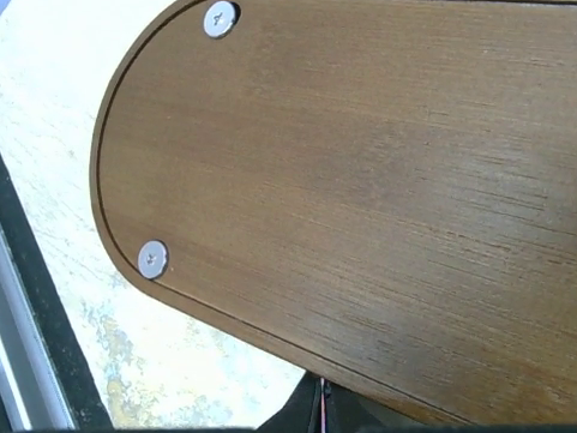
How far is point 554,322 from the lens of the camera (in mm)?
108

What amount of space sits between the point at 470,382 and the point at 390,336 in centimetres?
2.1

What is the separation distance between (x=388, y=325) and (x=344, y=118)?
58 millimetres

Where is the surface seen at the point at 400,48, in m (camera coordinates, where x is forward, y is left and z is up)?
(0.142, -0.031, 0.046)

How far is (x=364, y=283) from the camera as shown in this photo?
13.1 cm

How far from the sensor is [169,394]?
186 mm

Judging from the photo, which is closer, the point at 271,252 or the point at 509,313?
the point at 509,313

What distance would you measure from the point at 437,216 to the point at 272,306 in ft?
0.16

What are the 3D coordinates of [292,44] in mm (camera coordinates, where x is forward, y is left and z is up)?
(160, -1, 51)

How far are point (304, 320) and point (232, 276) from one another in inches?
1.04

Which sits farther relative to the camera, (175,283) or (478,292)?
(175,283)

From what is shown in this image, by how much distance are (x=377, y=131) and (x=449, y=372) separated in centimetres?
6.5

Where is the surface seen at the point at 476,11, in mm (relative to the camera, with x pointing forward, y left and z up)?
(134, -49, 53)

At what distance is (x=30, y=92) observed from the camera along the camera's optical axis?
26.7 centimetres

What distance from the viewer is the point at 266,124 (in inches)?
6.21

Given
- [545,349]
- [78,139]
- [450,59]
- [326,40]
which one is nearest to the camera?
[545,349]

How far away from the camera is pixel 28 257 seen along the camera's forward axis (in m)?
0.26

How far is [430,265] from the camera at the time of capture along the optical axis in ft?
0.41

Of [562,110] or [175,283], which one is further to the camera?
[175,283]

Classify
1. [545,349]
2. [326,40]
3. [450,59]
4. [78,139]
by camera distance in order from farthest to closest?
[78,139], [326,40], [450,59], [545,349]

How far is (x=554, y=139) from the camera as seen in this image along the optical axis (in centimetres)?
11.7

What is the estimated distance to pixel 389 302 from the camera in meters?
0.13
